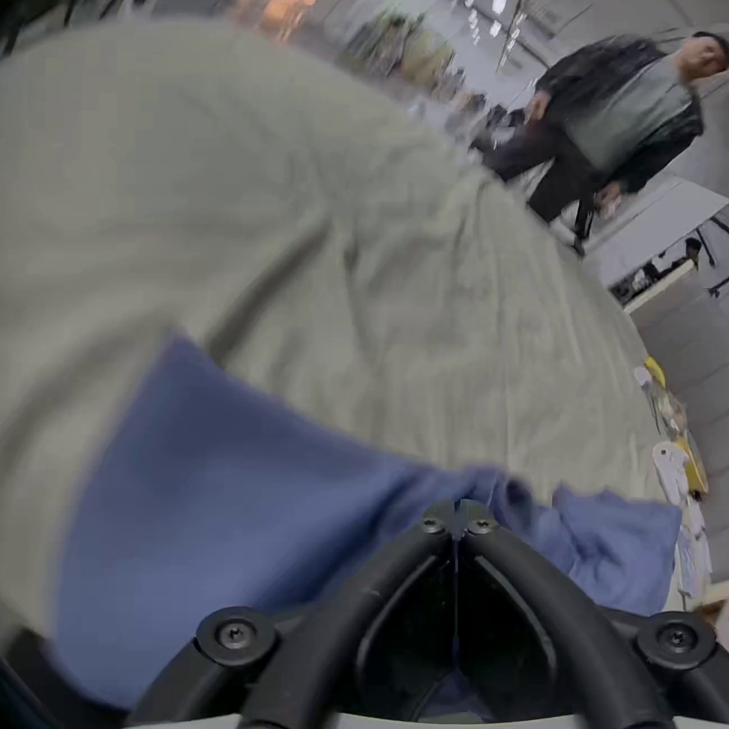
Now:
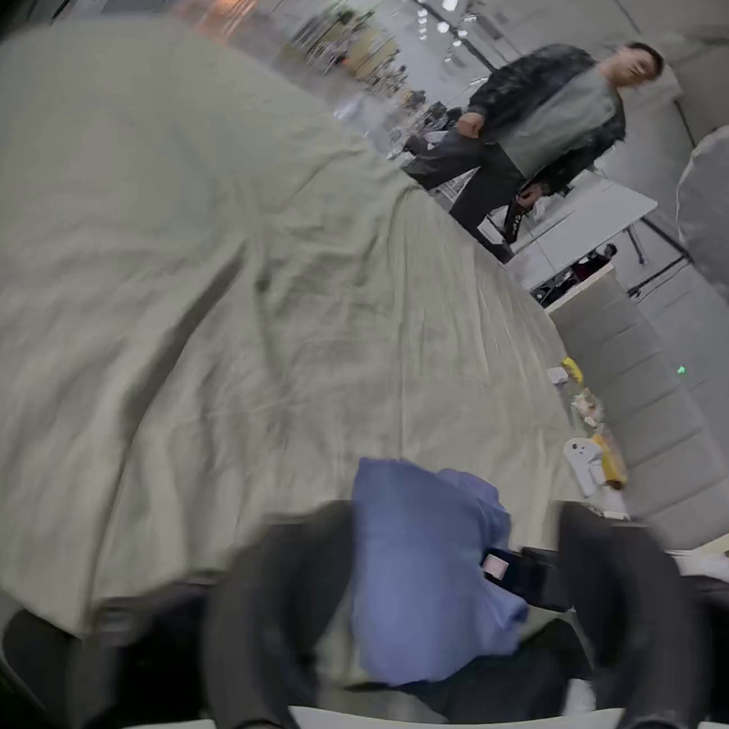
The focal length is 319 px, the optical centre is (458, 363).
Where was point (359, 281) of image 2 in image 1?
[452, 264]
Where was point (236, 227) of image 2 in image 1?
[319, 200]
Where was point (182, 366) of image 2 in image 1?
[256, 340]
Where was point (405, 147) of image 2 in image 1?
[471, 146]
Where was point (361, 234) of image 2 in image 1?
[449, 218]
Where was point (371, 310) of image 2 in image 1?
[468, 295]
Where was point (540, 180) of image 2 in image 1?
[620, 177]
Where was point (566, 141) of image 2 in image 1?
[641, 134]
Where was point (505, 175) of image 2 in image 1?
[579, 169]
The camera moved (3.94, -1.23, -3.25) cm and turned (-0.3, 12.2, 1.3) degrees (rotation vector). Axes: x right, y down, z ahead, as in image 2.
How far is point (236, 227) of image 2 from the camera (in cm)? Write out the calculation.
Same point in image 1: (319, 200)
Lens distortion: too large to triangulate
Depth ≈ 24.5 cm
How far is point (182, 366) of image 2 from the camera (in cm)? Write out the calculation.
Same point in image 1: (256, 340)
Lens distortion: too large to triangulate
Depth ≈ 15.5 cm
